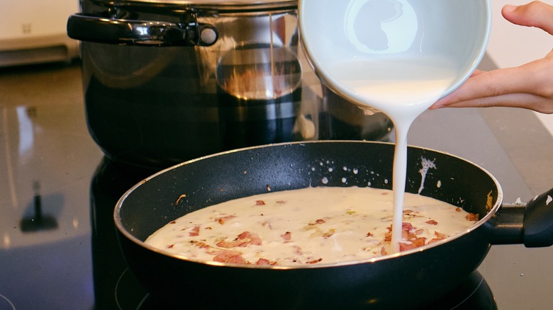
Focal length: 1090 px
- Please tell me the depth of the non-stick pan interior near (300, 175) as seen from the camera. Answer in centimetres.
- 91 cm
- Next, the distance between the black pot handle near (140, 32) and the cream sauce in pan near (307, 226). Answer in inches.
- 8 in
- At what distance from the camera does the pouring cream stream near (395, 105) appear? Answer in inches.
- 30 in
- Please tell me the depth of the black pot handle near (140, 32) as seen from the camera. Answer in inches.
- 32 in
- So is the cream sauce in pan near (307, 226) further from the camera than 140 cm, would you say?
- no
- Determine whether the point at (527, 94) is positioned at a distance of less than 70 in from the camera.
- yes
